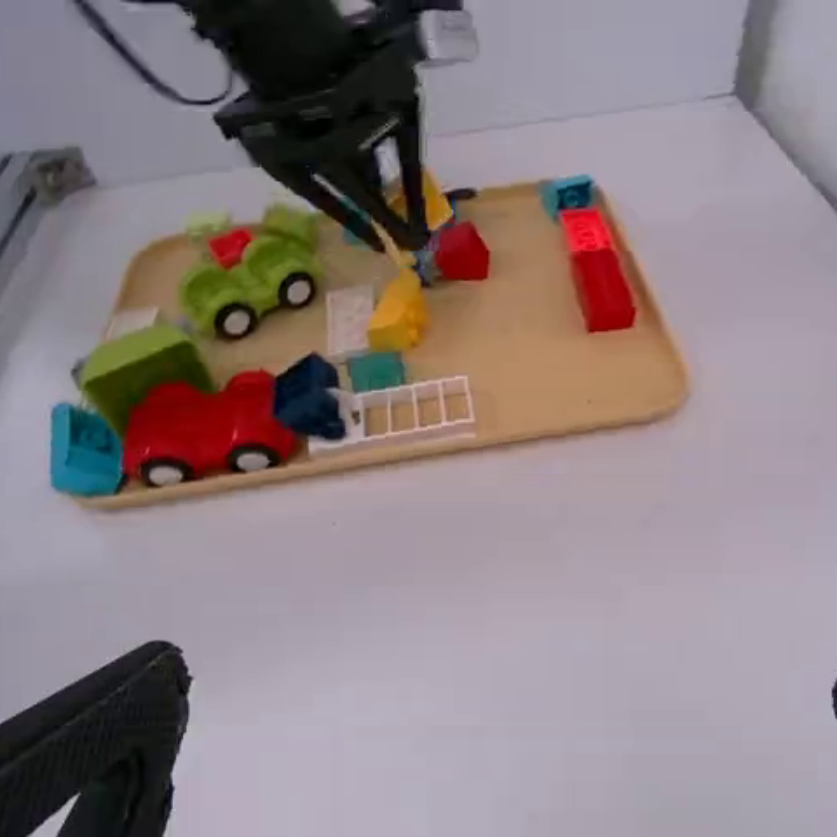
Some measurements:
Query: I need the wooden tray near 543,375 at the red car. Do I move it left or right in the picture?
Result: left
Query: Is the straight-line distance from the robot's fingertips to the paler yellow block near 396,326 at most 600mm?
Result: yep
